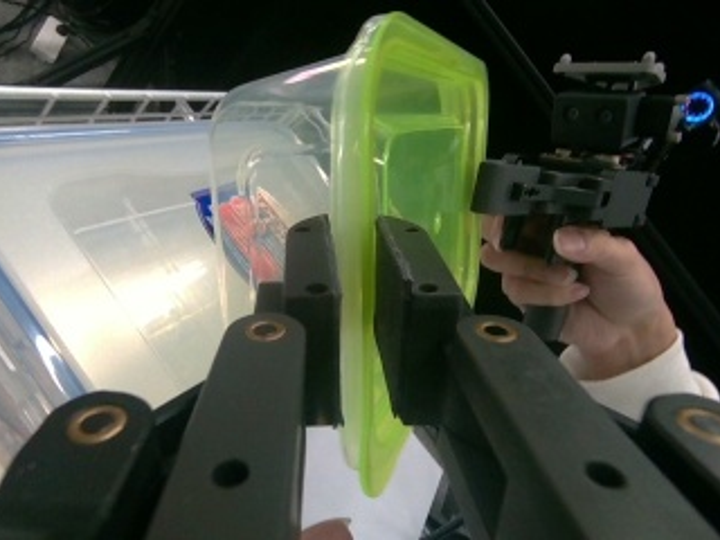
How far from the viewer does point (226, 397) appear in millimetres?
61

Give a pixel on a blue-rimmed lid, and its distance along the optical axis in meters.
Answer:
(46, 237), 0.125 meters

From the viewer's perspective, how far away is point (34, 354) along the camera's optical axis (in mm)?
110

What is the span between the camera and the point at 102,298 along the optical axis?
0.419 feet

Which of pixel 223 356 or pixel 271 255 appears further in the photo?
pixel 271 255

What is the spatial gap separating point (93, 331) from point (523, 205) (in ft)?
0.644

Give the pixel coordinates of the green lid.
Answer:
(417,136)

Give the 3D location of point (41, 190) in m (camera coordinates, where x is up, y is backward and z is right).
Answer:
(0.023, -0.133, -0.091)

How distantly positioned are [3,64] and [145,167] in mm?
1569

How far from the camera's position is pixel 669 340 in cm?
31.8

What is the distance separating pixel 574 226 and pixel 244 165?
0.595 ft

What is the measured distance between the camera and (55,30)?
140.8cm

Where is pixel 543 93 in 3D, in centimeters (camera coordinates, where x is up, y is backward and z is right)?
(39.1, -111.4, 40.3)

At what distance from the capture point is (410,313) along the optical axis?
8.4 centimetres

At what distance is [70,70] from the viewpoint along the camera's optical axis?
1342 millimetres

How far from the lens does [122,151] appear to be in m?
0.164

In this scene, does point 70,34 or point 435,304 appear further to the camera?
point 70,34

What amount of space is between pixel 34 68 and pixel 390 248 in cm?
171.7

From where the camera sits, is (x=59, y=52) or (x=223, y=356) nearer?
(x=223, y=356)
